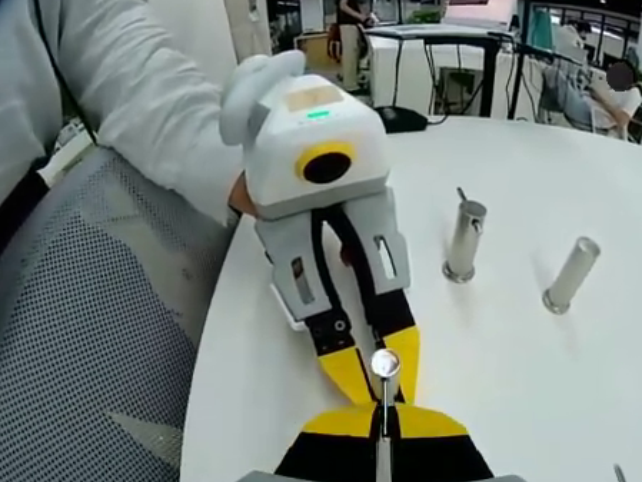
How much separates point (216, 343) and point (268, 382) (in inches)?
2.19

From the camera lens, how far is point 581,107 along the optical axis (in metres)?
1.32

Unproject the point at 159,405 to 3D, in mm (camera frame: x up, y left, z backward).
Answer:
(-125, 138, -194)

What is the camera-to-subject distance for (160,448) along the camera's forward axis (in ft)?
0.57

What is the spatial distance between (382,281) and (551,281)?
165mm

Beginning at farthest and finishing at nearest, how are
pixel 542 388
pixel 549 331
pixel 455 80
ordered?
pixel 455 80
pixel 549 331
pixel 542 388

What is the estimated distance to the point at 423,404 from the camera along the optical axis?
15.4cm

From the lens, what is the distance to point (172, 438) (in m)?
0.19

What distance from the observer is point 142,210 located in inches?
9.64

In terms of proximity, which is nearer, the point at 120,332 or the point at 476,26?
the point at 120,332

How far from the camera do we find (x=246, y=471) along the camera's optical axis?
13.9cm

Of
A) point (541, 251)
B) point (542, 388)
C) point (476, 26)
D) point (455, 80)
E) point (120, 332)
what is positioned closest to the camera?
point (542, 388)

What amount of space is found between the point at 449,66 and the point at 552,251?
1.89 metres

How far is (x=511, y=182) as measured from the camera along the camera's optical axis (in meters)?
0.32

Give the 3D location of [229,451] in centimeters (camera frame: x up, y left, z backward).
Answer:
(-12.7, 6.3, -15.0)

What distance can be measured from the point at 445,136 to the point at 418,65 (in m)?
1.61

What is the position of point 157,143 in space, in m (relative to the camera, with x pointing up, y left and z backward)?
(0.089, 0.148, -0.234)

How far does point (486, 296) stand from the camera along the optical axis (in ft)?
0.67

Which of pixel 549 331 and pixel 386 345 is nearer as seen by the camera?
pixel 386 345

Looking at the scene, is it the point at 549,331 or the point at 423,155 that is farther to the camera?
the point at 423,155

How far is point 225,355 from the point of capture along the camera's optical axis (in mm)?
205

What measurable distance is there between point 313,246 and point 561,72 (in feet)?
7.27

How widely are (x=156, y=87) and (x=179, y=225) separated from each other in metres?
0.14
